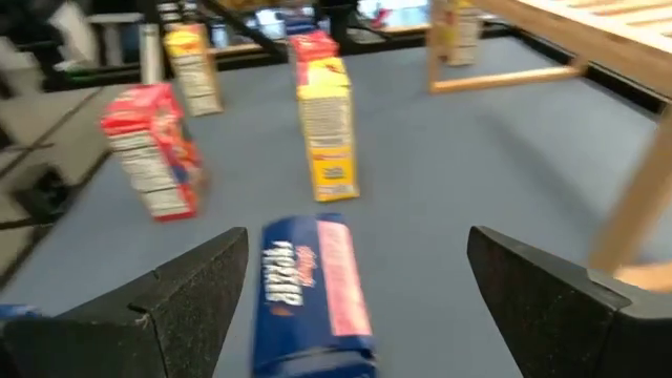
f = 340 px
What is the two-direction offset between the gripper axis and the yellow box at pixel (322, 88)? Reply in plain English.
For the TCP to aim directly at the yellow box at pixel (322, 88), the required in-plane correction is 2.1cm to the left and 3.1cm up.

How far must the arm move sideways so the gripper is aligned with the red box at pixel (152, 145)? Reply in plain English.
The side offset from the fingertips to the red box at pixel (152, 145) works out to 17.8cm to the left.

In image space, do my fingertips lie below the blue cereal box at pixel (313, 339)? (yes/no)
No.

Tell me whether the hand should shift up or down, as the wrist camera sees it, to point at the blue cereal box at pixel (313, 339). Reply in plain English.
To be aimed dead at the blue cereal box at pixel (313, 339), I should move in my camera view down.

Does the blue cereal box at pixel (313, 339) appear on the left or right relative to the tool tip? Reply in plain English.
Relative to the gripper, the blue cereal box at pixel (313, 339) is on the left.

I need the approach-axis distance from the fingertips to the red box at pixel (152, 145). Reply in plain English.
Ignoring sideways offset, the red box at pixel (152, 145) is ahead of the fingertips along the gripper's axis by 20.5cm.

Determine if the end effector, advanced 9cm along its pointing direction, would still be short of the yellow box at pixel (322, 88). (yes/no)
yes

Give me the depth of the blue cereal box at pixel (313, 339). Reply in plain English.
The distance between the camera and the blue cereal box at pixel (313, 339) comes out to 10.8cm.

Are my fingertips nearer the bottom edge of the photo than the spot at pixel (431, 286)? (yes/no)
No.

